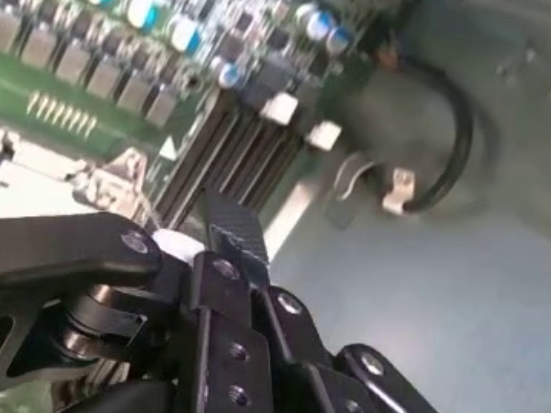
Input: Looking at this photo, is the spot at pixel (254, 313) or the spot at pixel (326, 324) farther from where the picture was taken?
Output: I think the spot at pixel (326, 324).
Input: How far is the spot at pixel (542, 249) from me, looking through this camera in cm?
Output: It's 15.9 centimetres away.
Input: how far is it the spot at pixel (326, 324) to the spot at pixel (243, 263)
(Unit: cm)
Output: About 7.7 centimetres.
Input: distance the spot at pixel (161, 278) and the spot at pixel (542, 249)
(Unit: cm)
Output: Looks like 9.8 centimetres.
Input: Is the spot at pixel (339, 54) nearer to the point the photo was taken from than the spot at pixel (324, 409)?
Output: no
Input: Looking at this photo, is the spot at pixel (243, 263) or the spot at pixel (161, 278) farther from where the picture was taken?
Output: The farther one is the spot at pixel (243, 263).
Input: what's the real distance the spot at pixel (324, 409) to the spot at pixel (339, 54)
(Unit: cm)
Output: They're about 14.9 centimetres apart.
